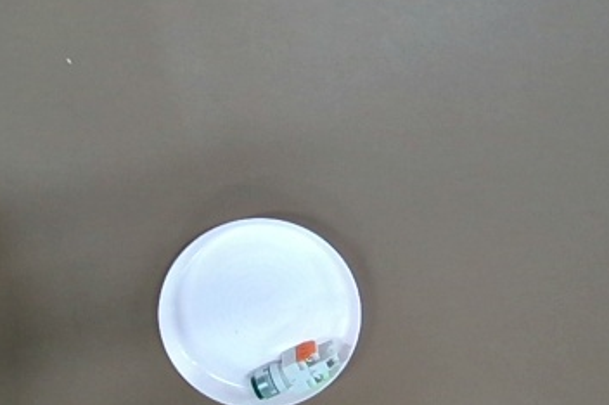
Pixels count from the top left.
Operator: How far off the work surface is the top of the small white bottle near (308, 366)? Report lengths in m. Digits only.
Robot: 0.033
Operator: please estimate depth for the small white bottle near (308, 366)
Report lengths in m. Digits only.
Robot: 0.604
